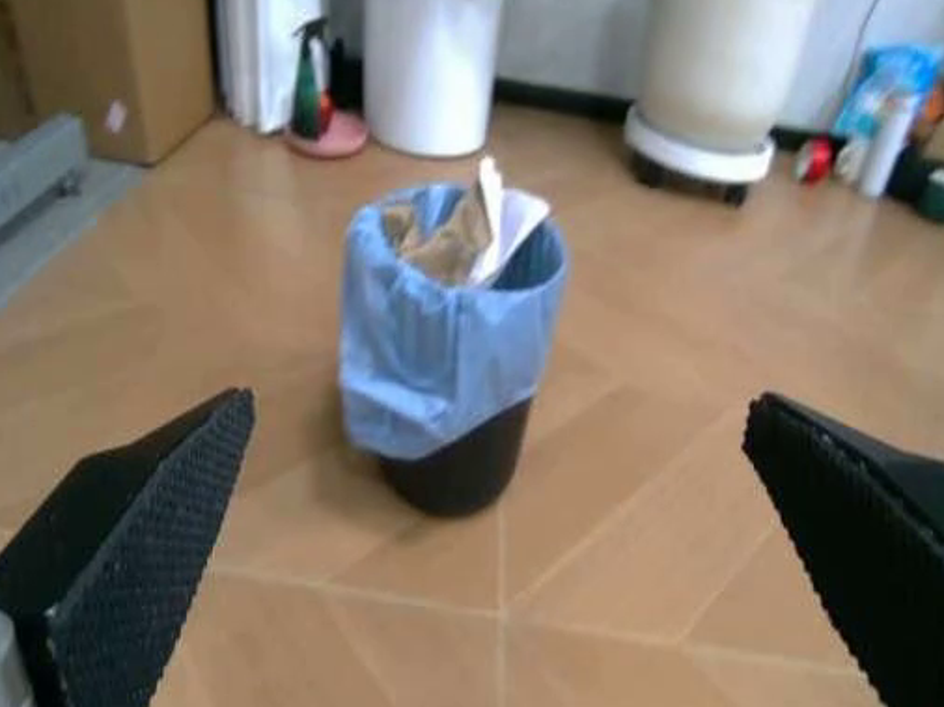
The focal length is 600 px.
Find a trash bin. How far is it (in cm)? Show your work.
Pixel: (441, 360)
Edge pixels: (343, 326), (541, 372)
Size in the image = sqrt((541 - 343)^2 + (372 - 326)^2) = 203 px
Real size: about 21.9 cm
Distance = focal length * real size / size in the image = 600 * 21.9 / 203 = 64.7 cm
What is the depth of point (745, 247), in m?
1.433
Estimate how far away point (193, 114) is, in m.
1.488
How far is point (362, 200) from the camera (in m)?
1.355
